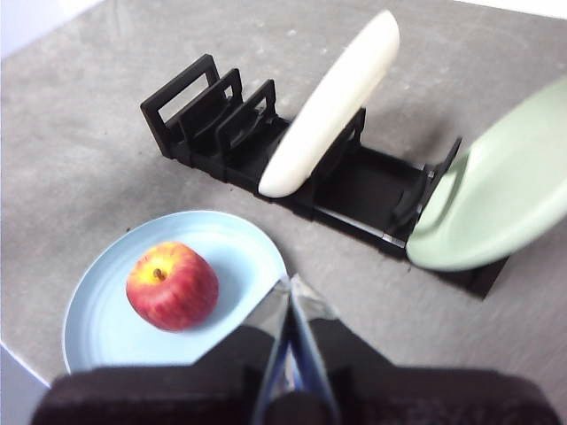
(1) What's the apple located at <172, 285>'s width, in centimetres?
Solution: Looks like 7.4 cm.
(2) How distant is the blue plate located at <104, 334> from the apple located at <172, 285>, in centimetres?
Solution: Approximately 10.6 cm.
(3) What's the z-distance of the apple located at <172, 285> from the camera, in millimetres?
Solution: Close to 314 mm.
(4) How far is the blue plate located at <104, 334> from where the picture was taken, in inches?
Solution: Approximately 14.4 in.
